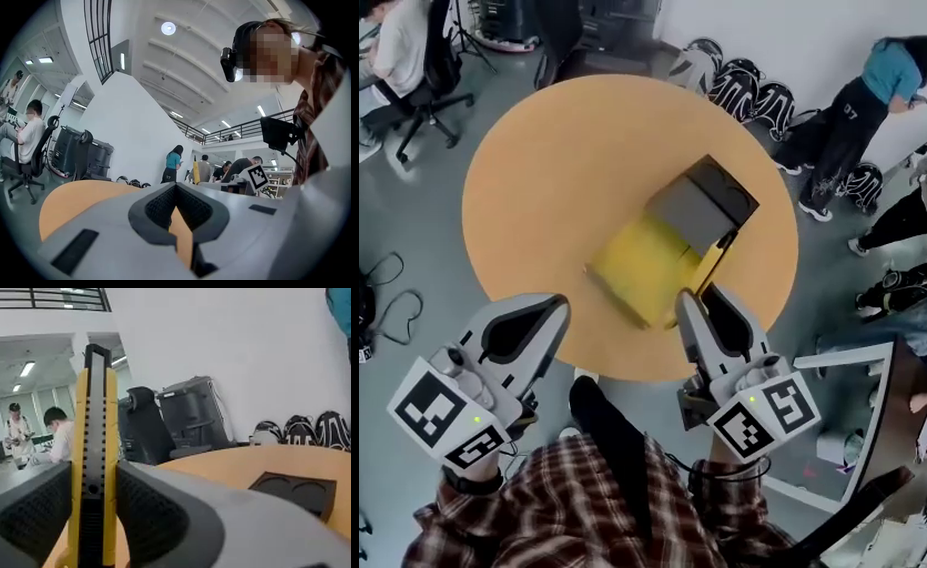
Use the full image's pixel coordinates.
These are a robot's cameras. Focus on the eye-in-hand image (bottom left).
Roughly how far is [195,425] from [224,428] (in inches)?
30.83

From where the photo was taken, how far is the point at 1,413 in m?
4.201

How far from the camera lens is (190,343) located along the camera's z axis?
8.409ft

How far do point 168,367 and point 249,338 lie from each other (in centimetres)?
125.8

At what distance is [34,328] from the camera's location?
1.870 m

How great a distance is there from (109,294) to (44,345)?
5.896ft

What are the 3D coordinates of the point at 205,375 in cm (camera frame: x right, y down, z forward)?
(43.7, -68.9, 259.6)

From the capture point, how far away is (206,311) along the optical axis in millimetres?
2276

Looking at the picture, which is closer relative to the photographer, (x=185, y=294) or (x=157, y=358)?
(x=185, y=294)

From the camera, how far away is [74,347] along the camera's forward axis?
2.570m

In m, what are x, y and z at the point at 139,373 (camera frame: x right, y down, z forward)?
(-0.617, -0.976, 3.224)

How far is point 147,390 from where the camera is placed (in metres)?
1.527

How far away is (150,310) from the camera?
2695 mm

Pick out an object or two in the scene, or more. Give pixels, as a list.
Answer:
- knife [96, 412]

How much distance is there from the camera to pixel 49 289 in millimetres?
2192

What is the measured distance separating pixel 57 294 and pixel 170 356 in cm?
250.5

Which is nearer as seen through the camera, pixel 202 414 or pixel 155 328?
pixel 202 414

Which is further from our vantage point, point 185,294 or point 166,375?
point 166,375
